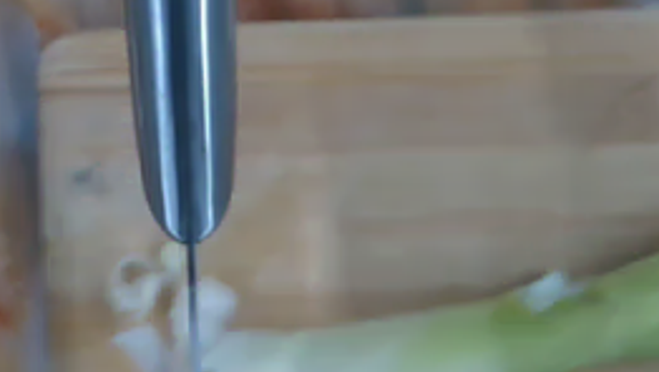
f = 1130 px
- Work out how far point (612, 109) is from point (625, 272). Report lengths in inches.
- roughly 2 inches
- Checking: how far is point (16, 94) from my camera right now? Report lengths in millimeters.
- It's 341 millimeters away.
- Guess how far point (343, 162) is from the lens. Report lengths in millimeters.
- 335 millimeters from the camera.
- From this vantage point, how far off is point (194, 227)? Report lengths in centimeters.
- Maybe 17 centimeters.
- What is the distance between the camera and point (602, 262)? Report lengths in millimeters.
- Roughly 347 millimeters.
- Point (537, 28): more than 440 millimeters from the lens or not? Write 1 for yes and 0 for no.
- 0
